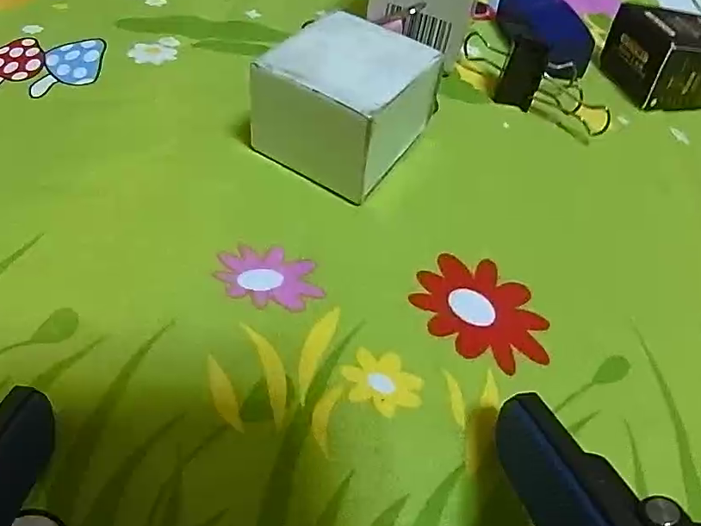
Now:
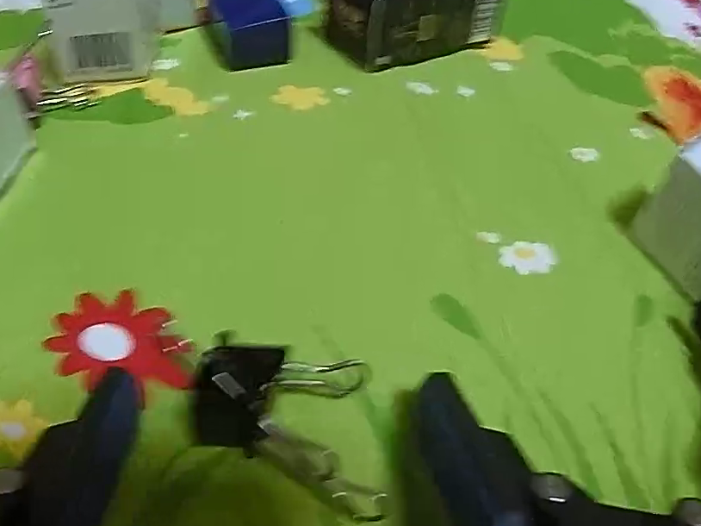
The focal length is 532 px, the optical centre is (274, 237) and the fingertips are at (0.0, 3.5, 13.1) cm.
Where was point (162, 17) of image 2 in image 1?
[469, 8]
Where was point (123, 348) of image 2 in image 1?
[489, 316]
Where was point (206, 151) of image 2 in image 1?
[531, 148]
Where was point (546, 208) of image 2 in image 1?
out of view
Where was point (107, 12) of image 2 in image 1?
out of view
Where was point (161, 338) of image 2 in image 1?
[522, 313]
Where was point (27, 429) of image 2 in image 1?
[397, 385]
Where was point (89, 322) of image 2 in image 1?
[454, 285]
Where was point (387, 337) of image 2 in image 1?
[678, 346]
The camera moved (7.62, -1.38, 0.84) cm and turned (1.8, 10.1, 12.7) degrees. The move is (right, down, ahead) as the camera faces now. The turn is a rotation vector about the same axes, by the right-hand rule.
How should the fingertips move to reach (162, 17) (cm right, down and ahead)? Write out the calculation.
Match in image 1: (469, 8)
Lens distortion: too large to triangulate
Depth ≈ 22.7 cm
Right of the camera ≈ -5.2 cm
Down from the camera ≈ -10.1 cm
From the fingertips = (right, down, depth) - fingertips = (-5.2, -10.1, 22.7) - (0.0, 3.5, 13.1) = (-5.2, -13.6, 9.6) cm
Between the fingers? no
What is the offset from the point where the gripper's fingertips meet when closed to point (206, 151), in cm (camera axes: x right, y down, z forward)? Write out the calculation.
Match in image 1: (531, 148)
Lens distortion: too large to triangulate
Depth ≈ 18.3 cm
Right of the camera = (x - centre x) · depth / focal length = (206 - 274) · 18.3 / 532 = -2.3 cm
Down from the camera = (y - centre y) · depth / focal length = (151 - 237) · 18.3 / 532 = -3.0 cm
From the fingertips = (right, down, depth) - fingertips = (-2.3, -3.0, 18.3) - (0.0, 3.5, 13.1) = (-2.3, -6.5, 5.2) cm
Between the fingers? no
